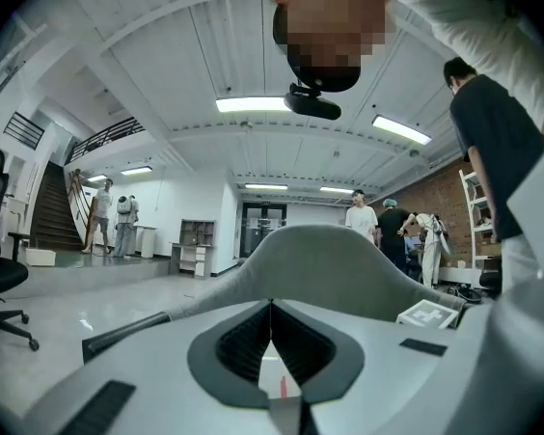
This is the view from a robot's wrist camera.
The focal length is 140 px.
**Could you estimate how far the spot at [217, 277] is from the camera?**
3.01 m

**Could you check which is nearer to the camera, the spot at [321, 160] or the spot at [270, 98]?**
the spot at [270, 98]

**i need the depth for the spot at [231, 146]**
2.96 m

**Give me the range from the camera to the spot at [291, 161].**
3.52 m

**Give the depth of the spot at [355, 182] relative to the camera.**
4.27 m

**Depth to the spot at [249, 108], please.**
1.62 m

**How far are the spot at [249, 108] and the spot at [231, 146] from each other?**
1.49 m

